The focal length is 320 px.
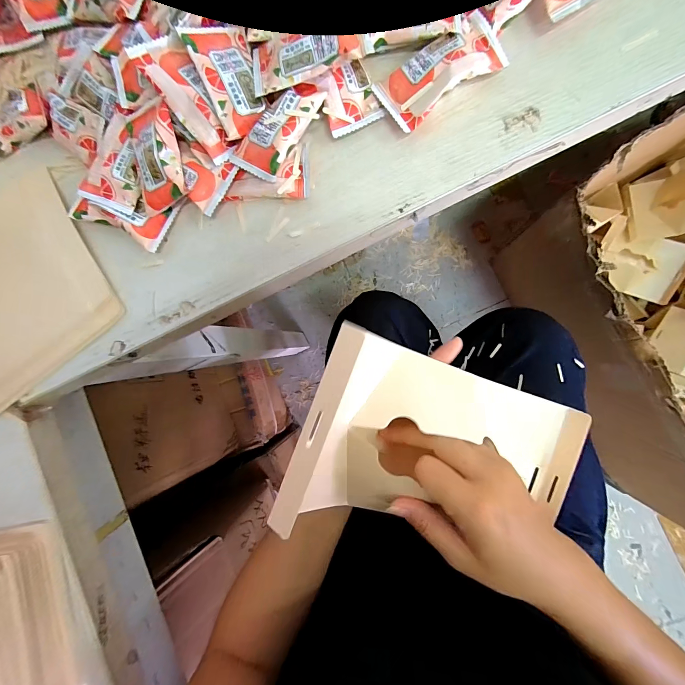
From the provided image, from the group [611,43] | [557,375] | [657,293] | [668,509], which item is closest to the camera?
[611,43]

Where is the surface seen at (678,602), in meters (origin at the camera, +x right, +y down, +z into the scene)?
(0.829, 0.642, 0.792)

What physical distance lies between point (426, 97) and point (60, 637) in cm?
45.0

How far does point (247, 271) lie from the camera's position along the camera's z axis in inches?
8.97

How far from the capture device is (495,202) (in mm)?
843

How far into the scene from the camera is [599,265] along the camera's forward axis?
46.6 centimetres

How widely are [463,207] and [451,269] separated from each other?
166 mm

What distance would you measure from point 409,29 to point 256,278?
0.602ft

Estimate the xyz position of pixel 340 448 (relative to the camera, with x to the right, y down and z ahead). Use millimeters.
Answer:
(-1, 72, 218)

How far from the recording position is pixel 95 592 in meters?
0.25

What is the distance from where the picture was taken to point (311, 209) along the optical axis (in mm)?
217

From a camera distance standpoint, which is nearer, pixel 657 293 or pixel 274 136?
pixel 274 136

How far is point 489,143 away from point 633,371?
0.48 metres

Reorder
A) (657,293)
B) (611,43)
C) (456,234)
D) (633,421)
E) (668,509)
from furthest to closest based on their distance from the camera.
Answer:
1. (456,234)
2. (657,293)
3. (668,509)
4. (633,421)
5. (611,43)

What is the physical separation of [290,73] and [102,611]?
40.7cm

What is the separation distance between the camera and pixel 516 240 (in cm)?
70.7

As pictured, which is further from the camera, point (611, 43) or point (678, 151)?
point (678, 151)

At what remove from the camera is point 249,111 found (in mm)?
206

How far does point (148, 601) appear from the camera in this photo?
30.5 cm

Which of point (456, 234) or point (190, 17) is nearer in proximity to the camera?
point (190, 17)

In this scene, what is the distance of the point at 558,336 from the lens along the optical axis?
404 mm

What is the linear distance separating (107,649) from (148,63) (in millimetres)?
411

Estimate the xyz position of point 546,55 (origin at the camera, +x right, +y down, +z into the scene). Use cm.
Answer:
(12.6, -17.7, 19.8)
